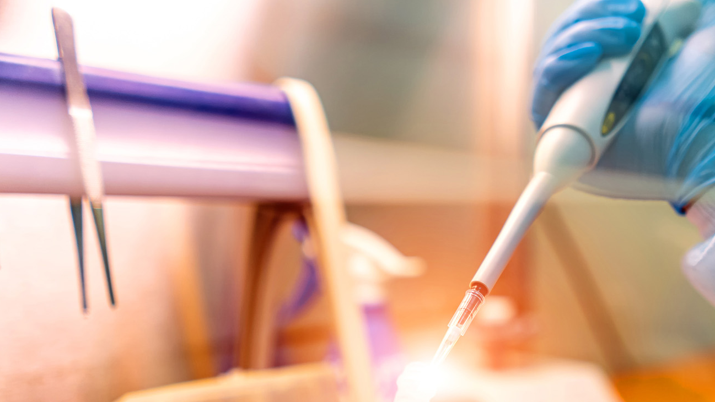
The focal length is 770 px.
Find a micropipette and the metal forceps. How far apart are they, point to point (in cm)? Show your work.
Micropipette: pixel (555, 170), depth ≈ 28.3 cm
Metal forceps: pixel (84, 152), depth ≈ 30.7 cm
Gap in the image plane ≈ 18.6 cm
Depth gap = 30.7 - 28.3 = 2.4 cm
Distance = √(gap in the image plane² + depth gap²) = √(18.6² + 2.4²) = 18.8 cm
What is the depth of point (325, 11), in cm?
51.8
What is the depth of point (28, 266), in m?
0.358
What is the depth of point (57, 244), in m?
0.371
